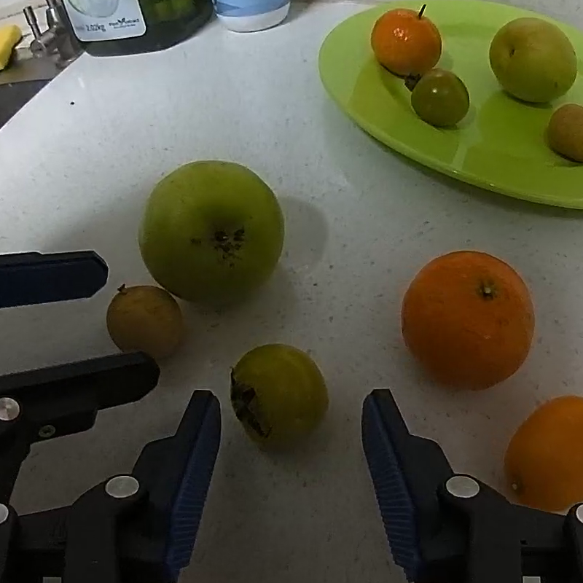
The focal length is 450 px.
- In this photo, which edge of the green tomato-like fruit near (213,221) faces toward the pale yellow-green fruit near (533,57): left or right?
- right
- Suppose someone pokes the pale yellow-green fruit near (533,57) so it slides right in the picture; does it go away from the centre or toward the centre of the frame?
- away from the centre
